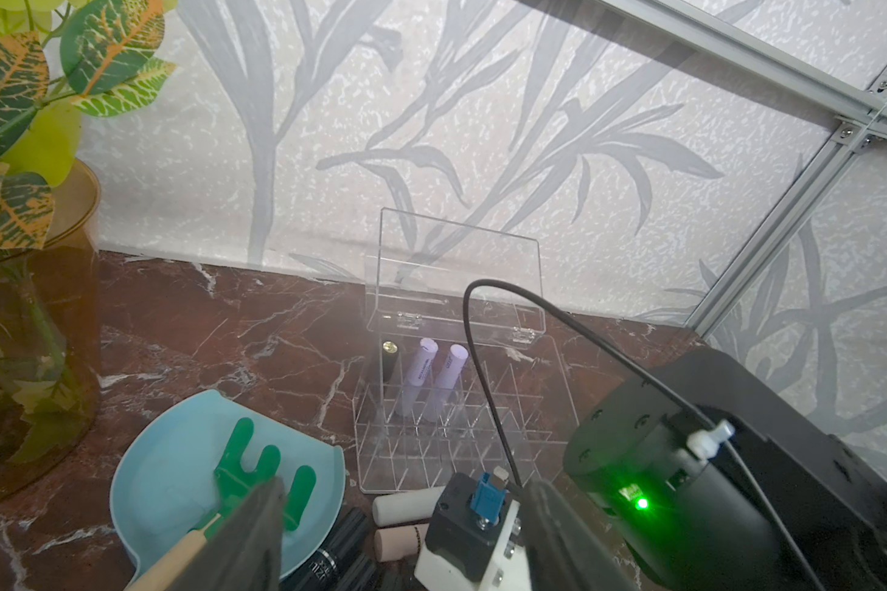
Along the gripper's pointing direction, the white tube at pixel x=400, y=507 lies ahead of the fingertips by 5.3 inches.
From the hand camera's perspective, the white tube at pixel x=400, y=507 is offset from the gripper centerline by 7.8 inches down.
